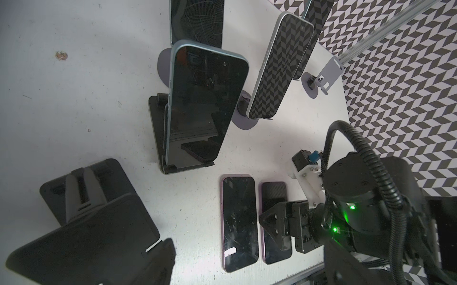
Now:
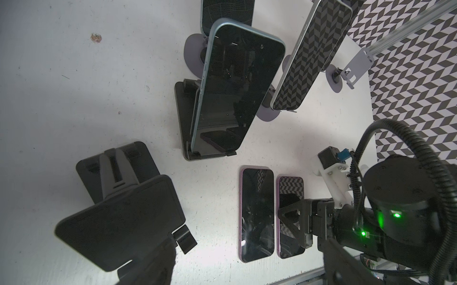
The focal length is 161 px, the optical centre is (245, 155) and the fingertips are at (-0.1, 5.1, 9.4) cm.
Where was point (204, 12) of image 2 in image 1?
[175, 26]
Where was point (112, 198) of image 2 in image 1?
[74, 222]
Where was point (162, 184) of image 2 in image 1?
[129, 202]
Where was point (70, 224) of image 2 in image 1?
[25, 253]
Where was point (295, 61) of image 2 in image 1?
[267, 71]
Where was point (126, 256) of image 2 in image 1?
[95, 280]
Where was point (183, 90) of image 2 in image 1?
[157, 104]
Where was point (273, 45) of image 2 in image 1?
[236, 62]
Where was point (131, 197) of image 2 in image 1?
[95, 218]
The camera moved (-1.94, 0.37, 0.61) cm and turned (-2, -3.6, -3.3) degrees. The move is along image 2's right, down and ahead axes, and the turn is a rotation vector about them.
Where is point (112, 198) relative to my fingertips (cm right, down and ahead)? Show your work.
Match in image 1: (74, 222)
Lens distortion: small
Without the rotation = (74, 222) rotated by (2, 3.6, 3.3) degrees = (93, 203)
Shift in x = 93 - 112 = -19 px
Pixels from centre = 93 - 245 = -152 px
Depth = (focal length * move right - pixels from centre * move ahead) / shift = (161 * (-1.94) - (-152) * 0.61) / (-19) = (-312.34 - (-92.72)) / (-19) = -219.62 / (-19) = 11.6 cm
Right of the camera ≈ -9.8 cm
Down from the camera ≈ 2.9 cm
From the fingertips = (right, down, depth) - fingertips = (-9.8, 2.9, 11.6) - (-0.1, 5.1, 9.4) = (-9.7, -2.2, 2.2) cm
Is that point where the fingertips would close? no
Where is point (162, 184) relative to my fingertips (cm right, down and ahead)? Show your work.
Match in image 1: (129, 202)
Lens distortion: small
Without the rotation = (129, 202) rotated by (2, 3.6, 3.3) degrees = (142, 188)
Shift in x = 142 - 162 = -20 px
Pixels from centre = 142 - 245 = -103 px
Depth = (focal length * move right - pixels from centre * move ahead) / shift = (161 * (-1.94) - (-103) * 0.61) / (-20) = (-312.34 - (-62.83)) / (-20) = -249.51 / (-20) = 12.5 cm
Right of the camera ≈ -6.6 cm
Down from the camera ≈ 2.1 cm
From the fingertips = (right, down, depth) - fingertips = (-6.6, 2.1, 12.5) - (-0.1, 5.1, 9.4) = (-6.5, -3.0, 3.1) cm
Is that point where the fingertips would close? no
